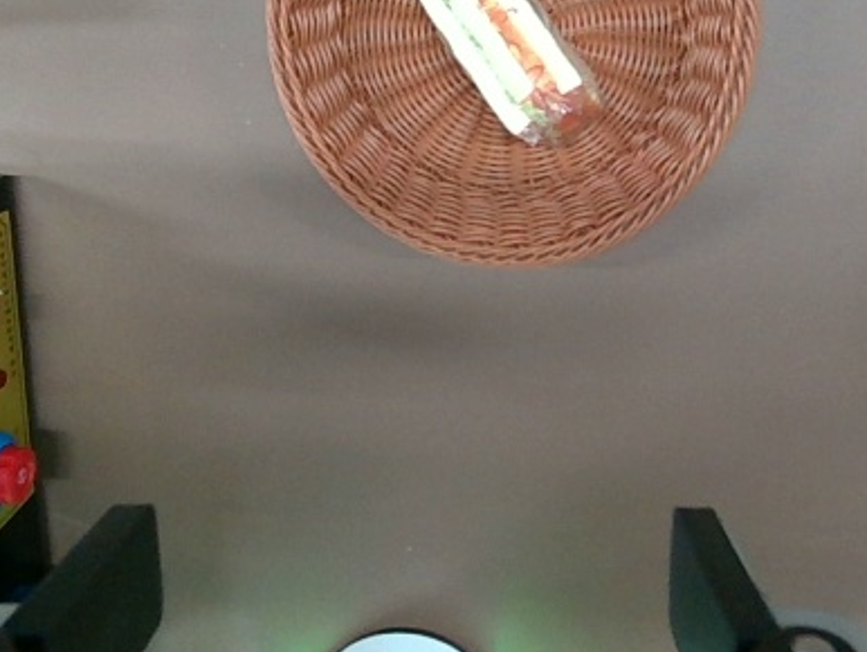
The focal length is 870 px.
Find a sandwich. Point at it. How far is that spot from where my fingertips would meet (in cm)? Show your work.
Where the fingertips would meet: at (422, 520), depth ≈ 16.3 cm
Sandwich: at (499, 34), depth ≈ 47.4 cm
Ahead = object depth - fingertip depth = 47.4 - 16.3 = 31.1 cm
Right of the fingertips ≈ 1.9 cm
Down from the fingertips ≈ -16.5 cm
Distance = √(ahead² + right² + down²) = √(31.1² + 1.9² + (-16.5)²) = 35.3 cm
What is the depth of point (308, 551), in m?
0.70
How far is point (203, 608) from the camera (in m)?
0.72
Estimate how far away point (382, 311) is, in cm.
63.4
